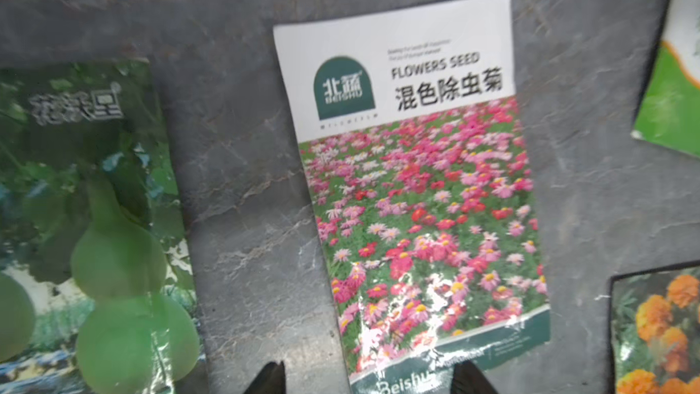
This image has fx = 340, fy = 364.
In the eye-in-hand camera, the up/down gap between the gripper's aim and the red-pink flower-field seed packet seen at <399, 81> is 6 centimetres up.
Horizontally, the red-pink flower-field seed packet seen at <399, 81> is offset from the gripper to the right.
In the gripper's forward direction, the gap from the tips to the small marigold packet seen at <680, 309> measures 9 centimetres.
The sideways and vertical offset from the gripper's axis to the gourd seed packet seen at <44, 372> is 12 centimetres to the left and 3 centimetres down.
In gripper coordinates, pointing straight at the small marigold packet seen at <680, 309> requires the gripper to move down.
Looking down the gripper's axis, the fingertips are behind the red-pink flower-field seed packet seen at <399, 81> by 9 centimetres.
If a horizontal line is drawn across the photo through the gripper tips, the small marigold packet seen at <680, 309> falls above it.
